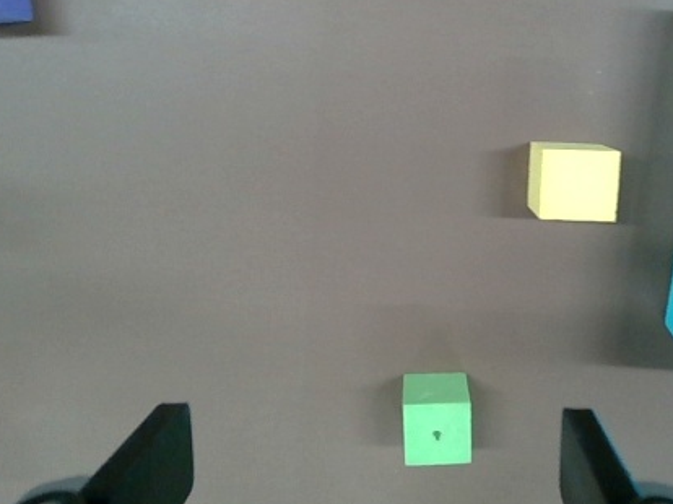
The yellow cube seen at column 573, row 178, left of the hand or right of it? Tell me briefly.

It's right for the yellow cube seen at column 573, row 178.

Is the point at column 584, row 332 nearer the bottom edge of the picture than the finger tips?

No.

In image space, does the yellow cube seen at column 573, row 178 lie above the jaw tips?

Yes.

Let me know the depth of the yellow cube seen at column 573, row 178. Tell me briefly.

51.8 cm from the camera.

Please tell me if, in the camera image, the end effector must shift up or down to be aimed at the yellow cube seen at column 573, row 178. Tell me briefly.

Camera frame says up.

